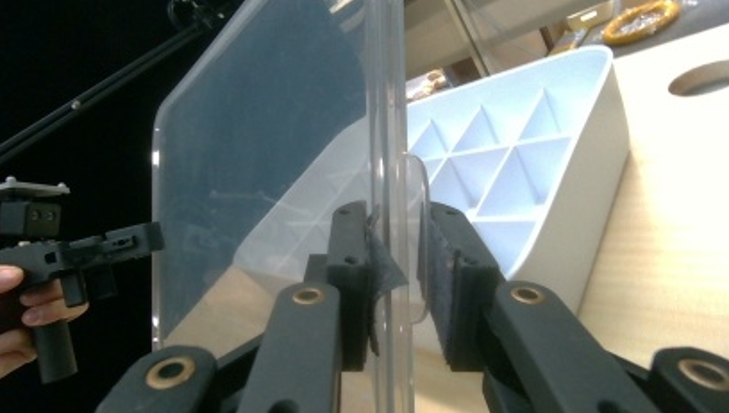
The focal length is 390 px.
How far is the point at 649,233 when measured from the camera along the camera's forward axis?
0.788ft

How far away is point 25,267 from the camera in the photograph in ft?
0.962

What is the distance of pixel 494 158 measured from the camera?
0.332m

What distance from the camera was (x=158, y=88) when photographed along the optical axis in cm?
119.4

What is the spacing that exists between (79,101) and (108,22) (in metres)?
0.256

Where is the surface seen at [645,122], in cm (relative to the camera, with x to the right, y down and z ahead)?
(22.4, -6.7, 31.1)

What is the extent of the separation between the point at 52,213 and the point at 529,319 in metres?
0.418

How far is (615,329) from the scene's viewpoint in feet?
0.687

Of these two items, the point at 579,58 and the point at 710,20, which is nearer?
the point at 579,58

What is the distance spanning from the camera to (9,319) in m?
0.318

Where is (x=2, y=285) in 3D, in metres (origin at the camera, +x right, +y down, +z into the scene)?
(-0.270, 0.059, 0.284)

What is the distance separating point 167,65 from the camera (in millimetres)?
1219

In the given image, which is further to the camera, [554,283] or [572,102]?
[572,102]

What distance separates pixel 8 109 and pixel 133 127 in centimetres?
27.6

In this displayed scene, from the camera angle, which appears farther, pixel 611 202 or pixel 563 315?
pixel 611 202

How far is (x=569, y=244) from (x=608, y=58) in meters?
0.139

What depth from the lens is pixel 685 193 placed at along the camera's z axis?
0.807ft
